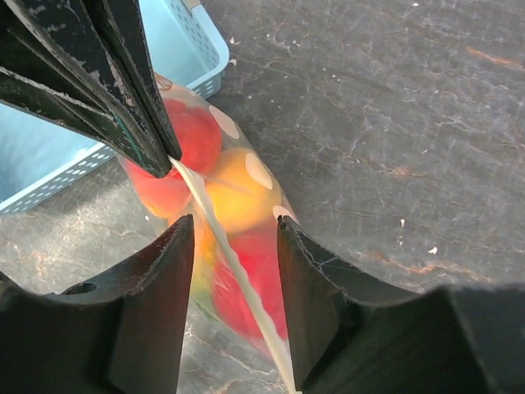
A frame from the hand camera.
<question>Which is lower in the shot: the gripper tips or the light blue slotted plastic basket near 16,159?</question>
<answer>The gripper tips</answer>
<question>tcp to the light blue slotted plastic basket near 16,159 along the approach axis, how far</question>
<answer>Approx. 7.3in</answer>
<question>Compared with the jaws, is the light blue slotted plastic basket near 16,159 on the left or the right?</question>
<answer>Left</answer>
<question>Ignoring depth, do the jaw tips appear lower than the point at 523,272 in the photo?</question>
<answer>No</answer>
